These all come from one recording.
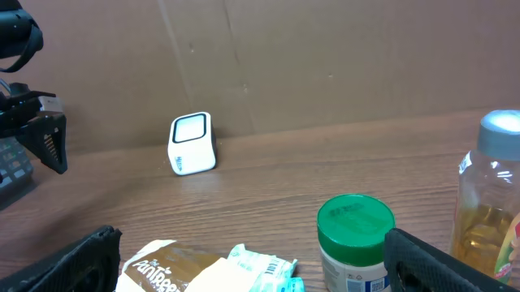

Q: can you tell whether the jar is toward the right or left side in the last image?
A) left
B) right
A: B
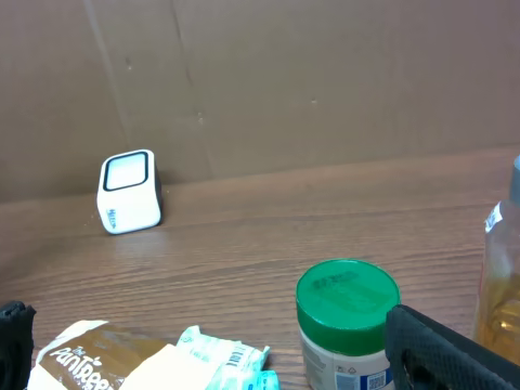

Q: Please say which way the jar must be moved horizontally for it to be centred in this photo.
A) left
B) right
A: A
